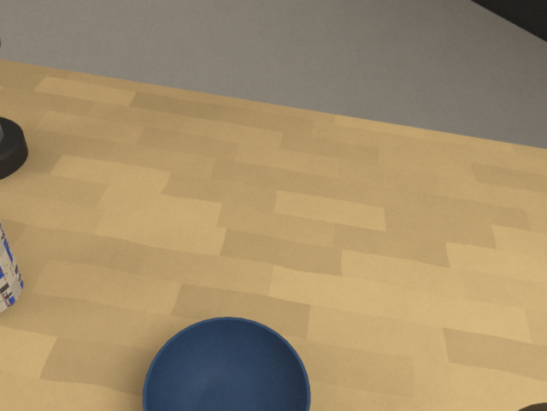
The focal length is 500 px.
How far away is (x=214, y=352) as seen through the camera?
0.482m

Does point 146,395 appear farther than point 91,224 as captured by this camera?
No

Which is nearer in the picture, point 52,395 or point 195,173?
point 52,395

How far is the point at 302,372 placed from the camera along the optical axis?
44.2 cm

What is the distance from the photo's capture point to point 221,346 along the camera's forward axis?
483 mm

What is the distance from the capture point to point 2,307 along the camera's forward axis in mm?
502

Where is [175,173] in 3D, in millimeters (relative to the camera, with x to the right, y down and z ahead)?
(-133, -44, 686)

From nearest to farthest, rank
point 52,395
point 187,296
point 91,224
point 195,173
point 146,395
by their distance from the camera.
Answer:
1. point 146,395
2. point 52,395
3. point 187,296
4. point 91,224
5. point 195,173

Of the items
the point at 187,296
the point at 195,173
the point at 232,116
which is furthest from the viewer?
the point at 232,116

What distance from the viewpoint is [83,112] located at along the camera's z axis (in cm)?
76.1

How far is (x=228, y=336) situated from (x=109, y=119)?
1.395 feet

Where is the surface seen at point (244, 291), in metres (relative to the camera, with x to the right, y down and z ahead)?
(-0.032, 0.096, 0.560)

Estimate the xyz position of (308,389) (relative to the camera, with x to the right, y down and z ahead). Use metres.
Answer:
(0.030, 0.157, 0.431)

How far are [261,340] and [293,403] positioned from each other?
0.064 m

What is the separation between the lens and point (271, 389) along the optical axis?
470mm

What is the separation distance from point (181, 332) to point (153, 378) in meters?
0.045

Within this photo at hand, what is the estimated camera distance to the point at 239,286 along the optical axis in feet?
1.851

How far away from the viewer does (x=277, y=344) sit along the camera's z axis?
18.46 inches

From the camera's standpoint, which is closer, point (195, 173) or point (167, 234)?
point (167, 234)

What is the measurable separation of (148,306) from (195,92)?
16.48 inches

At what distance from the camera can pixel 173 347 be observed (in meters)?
0.456

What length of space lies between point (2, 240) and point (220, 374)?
0.241m

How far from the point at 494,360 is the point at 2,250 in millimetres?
506
